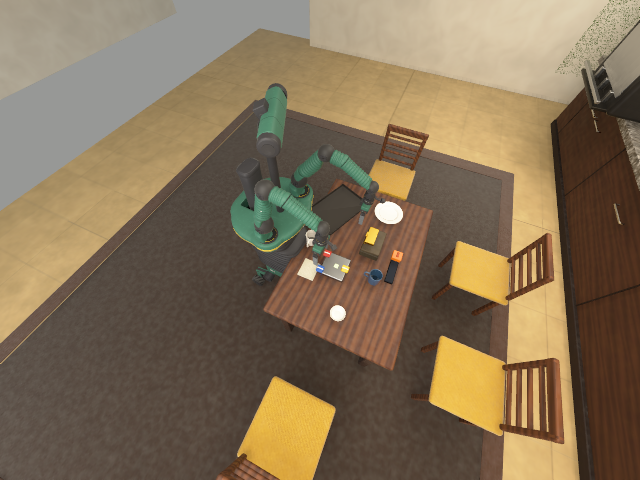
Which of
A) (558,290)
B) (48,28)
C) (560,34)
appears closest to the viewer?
(558,290)

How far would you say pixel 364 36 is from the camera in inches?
185.71

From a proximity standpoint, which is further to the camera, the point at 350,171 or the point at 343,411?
the point at 343,411

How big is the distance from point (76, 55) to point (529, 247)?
7.580 m

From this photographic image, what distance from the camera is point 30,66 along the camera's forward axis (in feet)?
13.619

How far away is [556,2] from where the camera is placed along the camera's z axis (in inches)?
137.52

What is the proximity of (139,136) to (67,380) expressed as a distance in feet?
10.307

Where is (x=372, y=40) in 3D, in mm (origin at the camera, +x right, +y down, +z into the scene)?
(997, -3790, 4715)

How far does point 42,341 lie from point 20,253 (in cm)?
112.6

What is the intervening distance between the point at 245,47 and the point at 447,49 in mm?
3917

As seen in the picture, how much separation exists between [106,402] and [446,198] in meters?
3.895

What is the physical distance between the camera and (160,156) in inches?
133.92

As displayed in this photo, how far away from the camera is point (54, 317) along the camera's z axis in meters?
2.260

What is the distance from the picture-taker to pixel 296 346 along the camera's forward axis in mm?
2181

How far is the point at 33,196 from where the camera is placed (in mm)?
2991

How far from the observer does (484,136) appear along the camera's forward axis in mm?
3795

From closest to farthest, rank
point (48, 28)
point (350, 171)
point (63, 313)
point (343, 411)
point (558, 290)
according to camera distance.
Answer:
1. point (350, 171)
2. point (343, 411)
3. point (63, 313)
4. point (558, 290)
5. point (48, 28)

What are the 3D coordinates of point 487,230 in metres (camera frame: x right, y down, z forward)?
(1.939, -0.110, 2.873)

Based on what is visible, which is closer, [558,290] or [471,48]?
[558,290]

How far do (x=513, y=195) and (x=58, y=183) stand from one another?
18.881 ft

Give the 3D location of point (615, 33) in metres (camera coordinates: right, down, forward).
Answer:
(4.162, -2.908, 3.496)

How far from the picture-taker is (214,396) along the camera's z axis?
1.976 m

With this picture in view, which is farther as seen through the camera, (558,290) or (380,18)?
(380,18)
